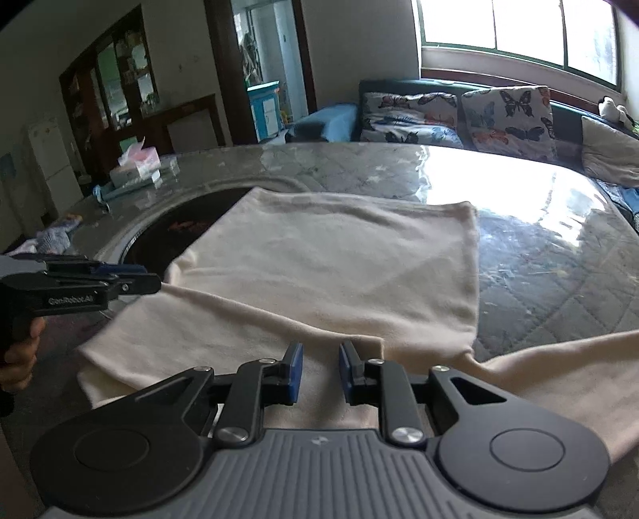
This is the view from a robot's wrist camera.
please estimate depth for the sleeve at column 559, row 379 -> Maybe 13.7 cm.
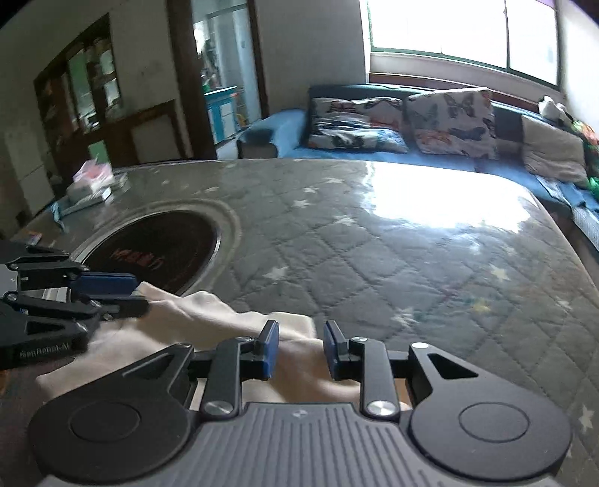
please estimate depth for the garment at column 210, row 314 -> Maybe 18.9 cm.
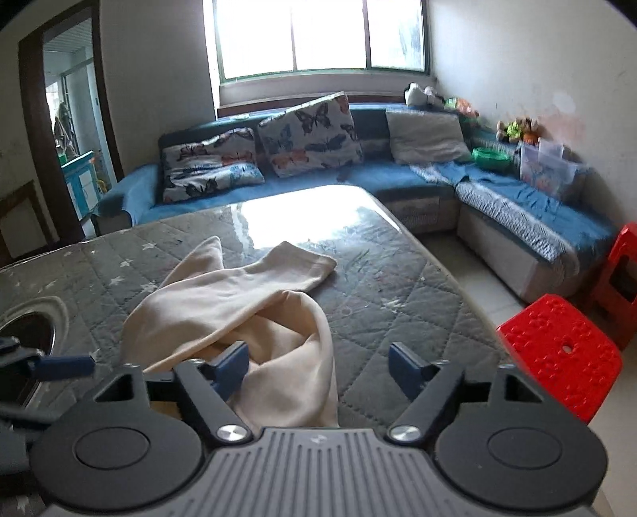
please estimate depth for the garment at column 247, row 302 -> Maybe 23.8 cm.
